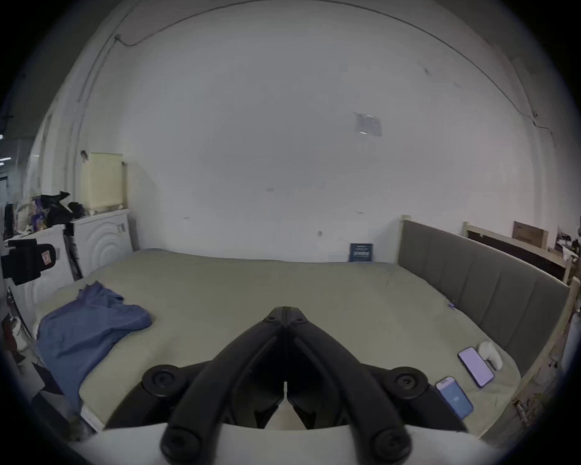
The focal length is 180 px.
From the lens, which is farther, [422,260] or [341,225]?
[341,225]

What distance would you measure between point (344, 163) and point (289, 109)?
530 mm

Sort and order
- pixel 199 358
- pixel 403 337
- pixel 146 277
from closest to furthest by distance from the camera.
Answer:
1. pixel 199 358
2. pixel 403 337
3. pixel 146 277

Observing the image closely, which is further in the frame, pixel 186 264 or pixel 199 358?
pixel 186 264

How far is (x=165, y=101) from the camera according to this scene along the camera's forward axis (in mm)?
969

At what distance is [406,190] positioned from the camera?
1079 millimetres

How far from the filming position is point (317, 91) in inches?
38.28

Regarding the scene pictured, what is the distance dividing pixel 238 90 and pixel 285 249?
1.221 metres

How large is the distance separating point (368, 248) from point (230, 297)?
3.177 ft

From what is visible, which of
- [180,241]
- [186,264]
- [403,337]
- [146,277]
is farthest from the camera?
[180,241]

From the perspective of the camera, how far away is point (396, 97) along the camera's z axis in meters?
0.934

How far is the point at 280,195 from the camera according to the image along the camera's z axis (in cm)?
112.5

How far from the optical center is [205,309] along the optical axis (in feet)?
1.920

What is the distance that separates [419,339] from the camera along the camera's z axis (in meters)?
0.407

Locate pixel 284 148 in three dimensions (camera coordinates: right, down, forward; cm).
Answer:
(-3.6, -54.6, 106.7)

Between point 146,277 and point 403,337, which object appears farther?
point 146,277

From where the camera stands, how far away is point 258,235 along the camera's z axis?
1175 mm

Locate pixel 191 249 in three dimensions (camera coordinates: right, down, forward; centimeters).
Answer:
(-76.5, 13.2, 121.3)

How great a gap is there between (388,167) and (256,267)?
1.120m

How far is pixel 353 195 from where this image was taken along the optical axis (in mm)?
1114

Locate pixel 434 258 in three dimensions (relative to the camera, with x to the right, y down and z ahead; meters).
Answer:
(0.744, 0.134, 0.703)

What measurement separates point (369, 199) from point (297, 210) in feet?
1.659

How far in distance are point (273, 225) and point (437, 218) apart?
131.1cm
